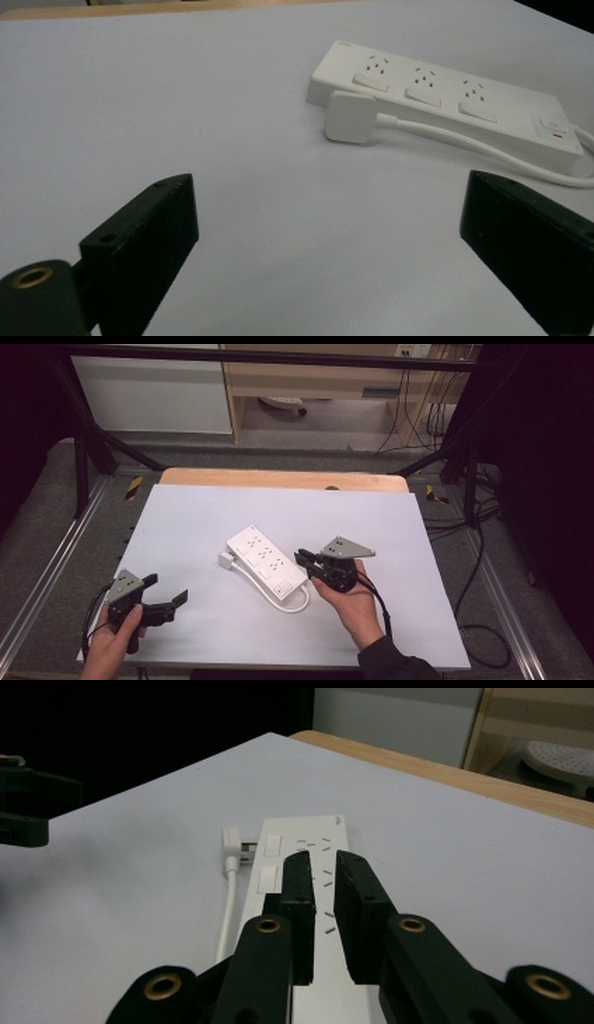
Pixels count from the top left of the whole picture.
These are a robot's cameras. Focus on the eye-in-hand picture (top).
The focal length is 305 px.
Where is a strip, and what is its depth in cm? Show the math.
Pixel: (448, 98)
Edge pixels: (310, 84), (583, 152)
Size in pixels = √((583 - 310)² + (152 - 84)²) = 281 px
True size ≈ 21.3 cm
Depth = focal length × true size / size in pixels = 305 × 21.3 / 281 = 23.1 cm
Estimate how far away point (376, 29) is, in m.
0.406
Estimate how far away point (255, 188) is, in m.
0.200
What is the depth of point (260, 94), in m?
0.273
